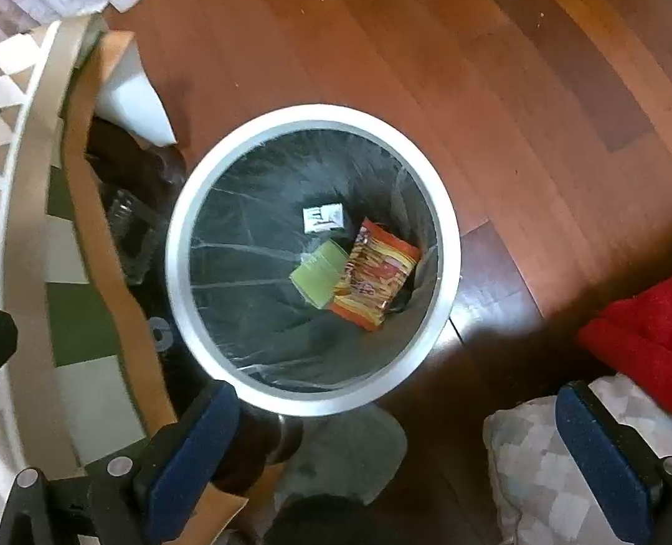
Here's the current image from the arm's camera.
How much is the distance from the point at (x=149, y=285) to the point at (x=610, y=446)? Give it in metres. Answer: 0.584
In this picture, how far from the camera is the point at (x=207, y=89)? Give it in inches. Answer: 25.1
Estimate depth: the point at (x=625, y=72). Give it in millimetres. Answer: 465
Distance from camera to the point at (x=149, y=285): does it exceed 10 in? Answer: yes
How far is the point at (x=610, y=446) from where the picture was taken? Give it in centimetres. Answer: 6.3
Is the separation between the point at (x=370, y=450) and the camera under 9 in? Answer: no
